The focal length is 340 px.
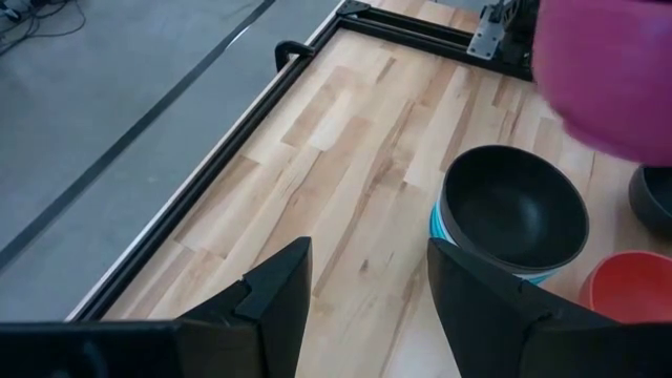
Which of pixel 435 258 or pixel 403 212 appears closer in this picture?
pixel 435 258

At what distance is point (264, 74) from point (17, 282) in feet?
4.95

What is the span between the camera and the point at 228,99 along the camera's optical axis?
188.7 cm

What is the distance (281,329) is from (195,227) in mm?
477

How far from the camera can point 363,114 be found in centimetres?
61.8

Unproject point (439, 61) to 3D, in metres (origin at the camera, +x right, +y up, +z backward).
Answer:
(0.205, 0.268, -0.691)

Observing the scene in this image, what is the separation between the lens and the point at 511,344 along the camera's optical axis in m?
0.06

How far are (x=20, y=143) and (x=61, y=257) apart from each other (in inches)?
31.21

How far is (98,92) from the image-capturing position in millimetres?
1948

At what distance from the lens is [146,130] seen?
5.864ft

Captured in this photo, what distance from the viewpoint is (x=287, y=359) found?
3.09 inches

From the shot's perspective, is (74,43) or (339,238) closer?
(339,238)

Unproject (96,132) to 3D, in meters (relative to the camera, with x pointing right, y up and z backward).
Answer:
(-1.293, 0.317, -1.791)

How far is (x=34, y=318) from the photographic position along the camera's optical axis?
1.30 meters

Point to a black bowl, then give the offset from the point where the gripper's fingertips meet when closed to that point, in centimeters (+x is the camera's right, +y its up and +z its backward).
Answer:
[515,211], offset (20.2, -0.4, -29.9)

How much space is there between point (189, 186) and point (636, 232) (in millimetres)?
668

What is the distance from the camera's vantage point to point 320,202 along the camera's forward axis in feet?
1.72

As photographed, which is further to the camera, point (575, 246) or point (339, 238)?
point (339, 238)
